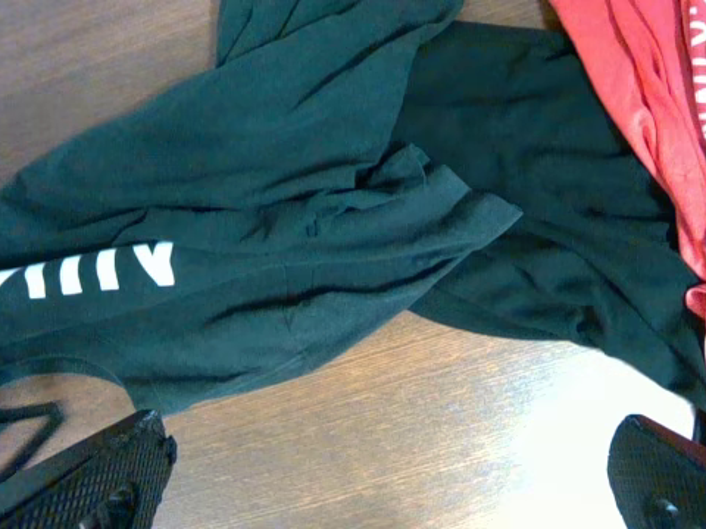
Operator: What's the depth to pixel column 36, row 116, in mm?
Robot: 483
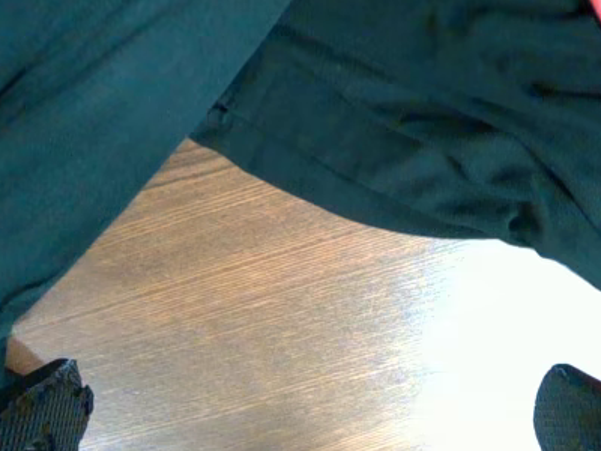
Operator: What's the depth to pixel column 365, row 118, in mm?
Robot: 340
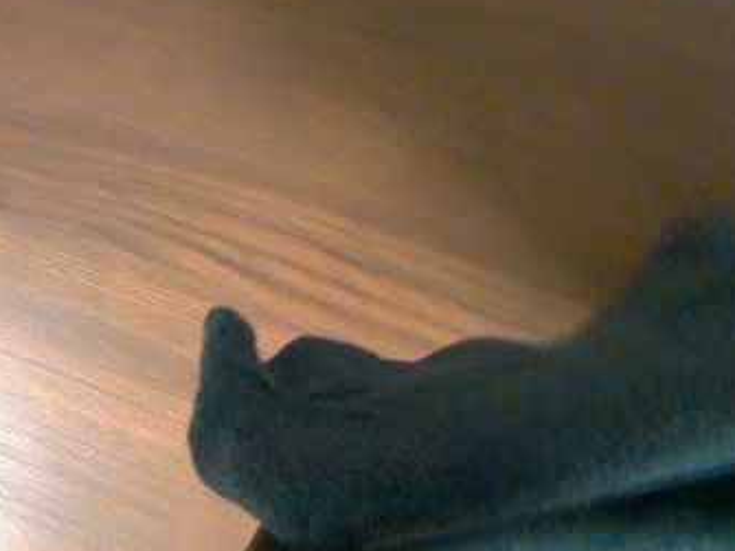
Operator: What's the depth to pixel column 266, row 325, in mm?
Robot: 301
